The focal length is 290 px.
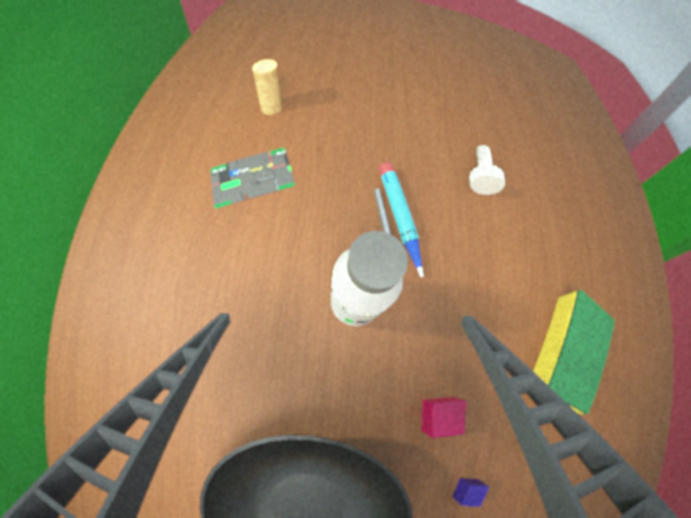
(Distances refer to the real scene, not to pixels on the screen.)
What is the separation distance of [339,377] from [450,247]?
0.16 m

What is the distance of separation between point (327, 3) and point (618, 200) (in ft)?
2.17

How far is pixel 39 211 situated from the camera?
0.28m

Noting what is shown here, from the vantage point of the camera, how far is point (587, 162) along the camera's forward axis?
0.34m

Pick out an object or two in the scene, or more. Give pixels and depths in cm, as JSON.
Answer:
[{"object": "bottle", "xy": [371, 274], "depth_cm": 14.0}, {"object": "bolt", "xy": [486, 176], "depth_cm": 26.7}, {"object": "cube", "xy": [443, 417], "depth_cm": 19.6}, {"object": "block", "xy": [470, 491], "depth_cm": 18.0}, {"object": "card", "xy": [251, 177], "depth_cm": 28.5}, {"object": "marker", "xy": [401, 213], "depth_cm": 26.6}]

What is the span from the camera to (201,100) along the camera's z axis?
1.062 ft

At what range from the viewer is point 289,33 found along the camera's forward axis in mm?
387

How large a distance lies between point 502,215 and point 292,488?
1.127 feet

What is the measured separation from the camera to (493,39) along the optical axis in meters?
0.44

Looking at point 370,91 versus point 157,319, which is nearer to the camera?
point 157,319

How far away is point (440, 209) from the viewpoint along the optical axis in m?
0.29

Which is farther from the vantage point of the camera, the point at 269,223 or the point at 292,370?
the point at 269,223

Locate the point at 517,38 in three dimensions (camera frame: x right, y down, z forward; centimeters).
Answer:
(40.8, -52.3, 46.7)

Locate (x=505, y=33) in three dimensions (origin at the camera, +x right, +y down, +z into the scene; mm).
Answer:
(375, -531, 468)

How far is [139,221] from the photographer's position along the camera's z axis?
26.3 centimetres

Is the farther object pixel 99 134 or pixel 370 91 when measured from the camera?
pixel 99 134

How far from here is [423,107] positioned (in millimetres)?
337

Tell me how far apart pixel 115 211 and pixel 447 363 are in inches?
15.37
